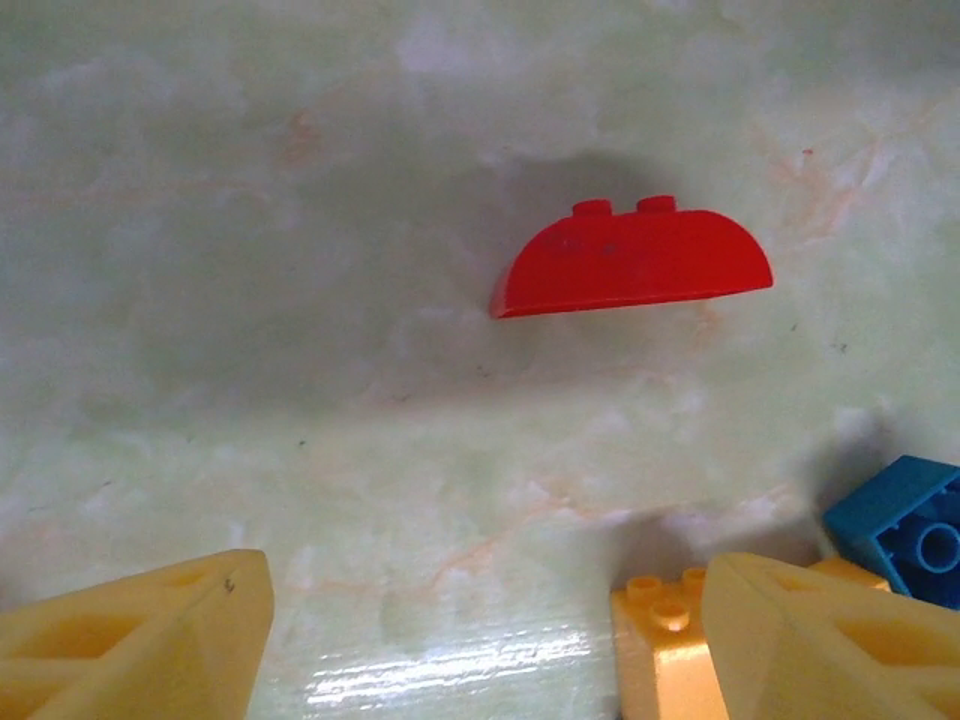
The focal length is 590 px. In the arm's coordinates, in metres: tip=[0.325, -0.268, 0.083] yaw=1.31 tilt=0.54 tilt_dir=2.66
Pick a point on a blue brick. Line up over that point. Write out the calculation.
Blue brick: pixel (894, 525)
Where the gripper would land: (455, 472)
Gap right in the image ≈ 0.113 m
Gap up in the image ≈ -0.011 m
Image right, in the arm's axes = (cos(yaw), sin(yaw)) = (cos(1.31), sin(1.31)) = (0.258, 0.966)
Image up, in the arm's axes = (-sin(yaw), cos(yaw)) = (-0.966, 0.258)
Move = gap right × image right + gap up × image up = 0.113 × (0.258, 0.966) + (-0.011) × (-0.966, 0.258) = (0.040, 0.106) m
Target = tip + move = (0.325, -0.268) + (0.040, 0.106) = (0.365, -0.162) m
Distance to move = √(0.040² + 0.106²) = 0.113 m
Lined up before the move (within 0.02 m)? 0.113 ≥ 0.02, so no
